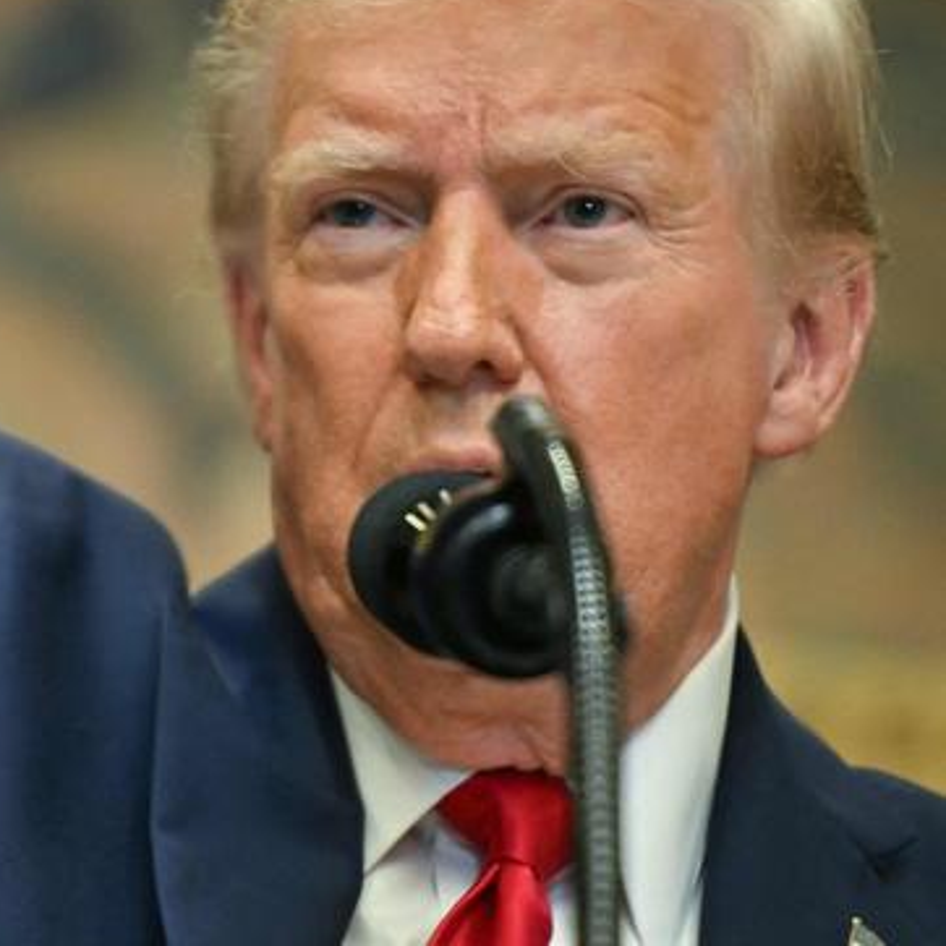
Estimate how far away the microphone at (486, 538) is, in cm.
167.4
